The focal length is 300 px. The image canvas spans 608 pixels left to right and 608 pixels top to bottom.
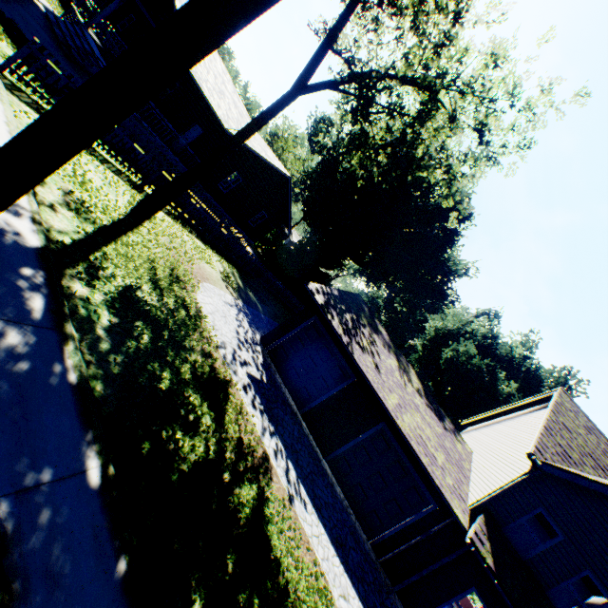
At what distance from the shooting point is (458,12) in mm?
10898

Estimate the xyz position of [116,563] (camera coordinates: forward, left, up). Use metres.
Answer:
(3.57, 2.20, -3.05)

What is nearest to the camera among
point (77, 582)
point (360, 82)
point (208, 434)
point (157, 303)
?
point (77, 582)

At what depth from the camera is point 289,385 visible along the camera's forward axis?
1411 cm

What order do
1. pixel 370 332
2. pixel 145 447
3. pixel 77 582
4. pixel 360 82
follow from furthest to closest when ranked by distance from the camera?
pixel 370 332, pixel 360 82, pixel 145 447, pixel 77 582

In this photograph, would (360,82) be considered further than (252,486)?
Yes

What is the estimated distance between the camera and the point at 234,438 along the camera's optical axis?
7641 millimetres

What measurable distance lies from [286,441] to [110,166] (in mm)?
11700

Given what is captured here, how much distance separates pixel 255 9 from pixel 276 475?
9.35m

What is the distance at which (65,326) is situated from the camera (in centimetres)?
493

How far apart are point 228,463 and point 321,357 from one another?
7738 millimetres

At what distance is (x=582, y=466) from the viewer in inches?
475

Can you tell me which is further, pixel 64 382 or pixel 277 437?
pixel 277 437

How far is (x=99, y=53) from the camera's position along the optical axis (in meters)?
16.0

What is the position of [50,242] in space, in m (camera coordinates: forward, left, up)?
(5.95, 4.96, 1.20)

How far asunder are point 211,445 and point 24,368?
386cm

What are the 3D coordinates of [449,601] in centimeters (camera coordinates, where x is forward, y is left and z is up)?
(1069, -513, -1047)

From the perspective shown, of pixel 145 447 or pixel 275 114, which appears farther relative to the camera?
pixel 275 114

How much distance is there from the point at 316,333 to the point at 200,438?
8.64 metres

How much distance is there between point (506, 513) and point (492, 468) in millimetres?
2092

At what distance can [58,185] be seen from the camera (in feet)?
23.9

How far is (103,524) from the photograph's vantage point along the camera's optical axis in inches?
145

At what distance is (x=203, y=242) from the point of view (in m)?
16.5
